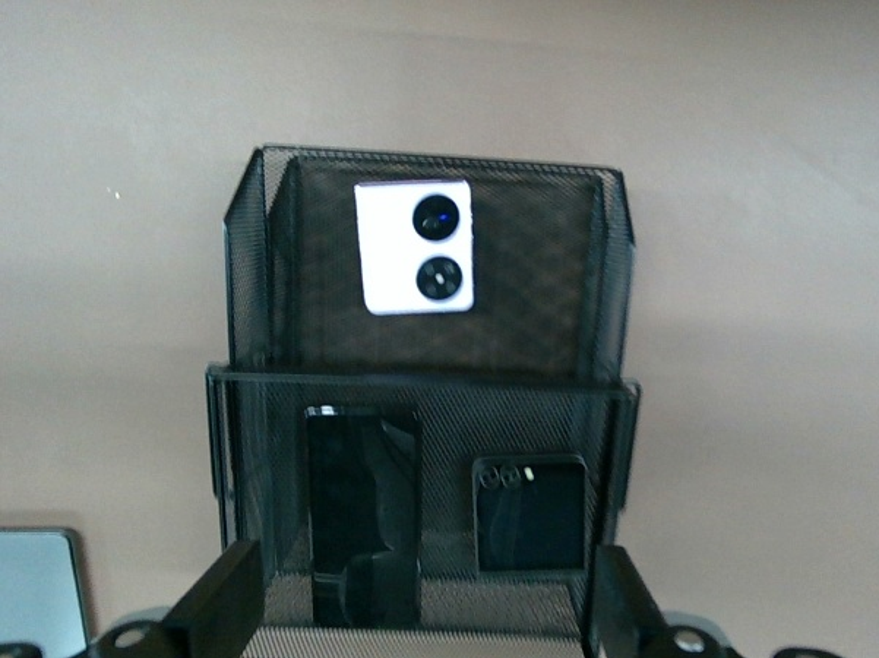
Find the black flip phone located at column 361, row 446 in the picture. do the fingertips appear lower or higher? Lower.
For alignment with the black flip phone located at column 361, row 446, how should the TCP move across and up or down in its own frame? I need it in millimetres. Left 56 millimetres and down 21 millimetres.
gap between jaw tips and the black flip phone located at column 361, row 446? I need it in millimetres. Approx. 200 millimetres.
